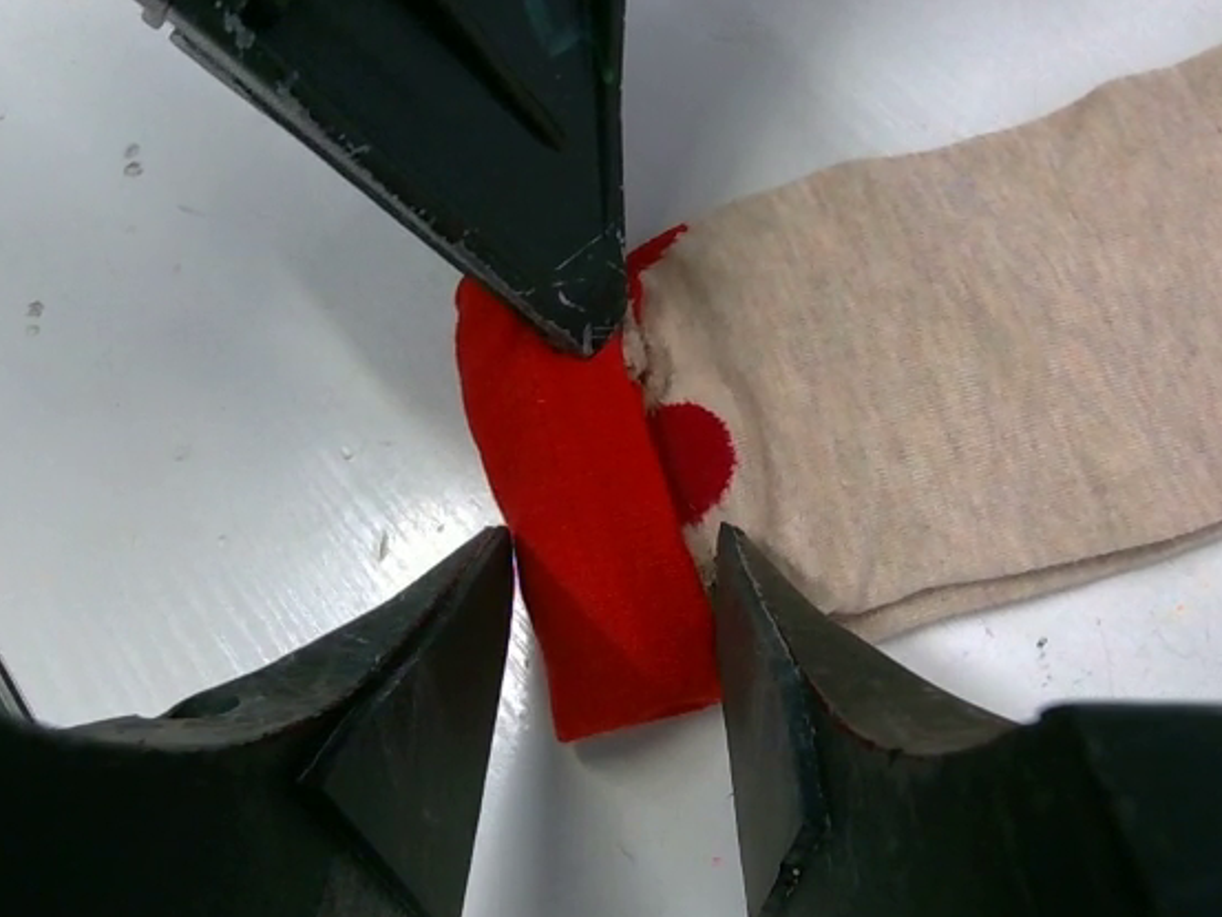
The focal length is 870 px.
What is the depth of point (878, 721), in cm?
7.2
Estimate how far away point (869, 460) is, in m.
0.156
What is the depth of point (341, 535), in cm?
17.0
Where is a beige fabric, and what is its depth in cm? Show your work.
Location: (1013, 363)
Edges: (967, 144), (1115, 568)
Size in the image = √((1115 - 967)² + (568 - 144)²) = 449 px
Actual size ≈ 8.3 cm
Distance from the camera = focal length · actual size / size in the image = 870 · 8.3 / 449 = 16.1 cm
